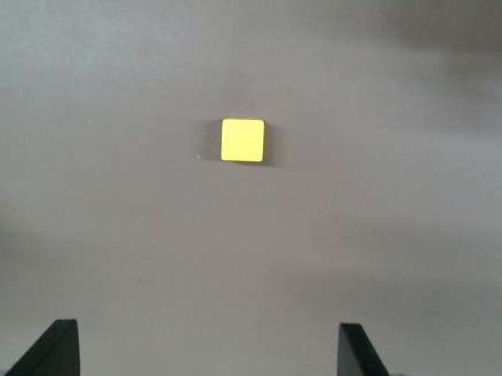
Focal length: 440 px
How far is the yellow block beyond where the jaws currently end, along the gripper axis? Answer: 37.3 centimeters
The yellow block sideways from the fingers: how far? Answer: 1.6 centimeters to the right
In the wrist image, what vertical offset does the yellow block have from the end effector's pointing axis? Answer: 6.3 centimeters up
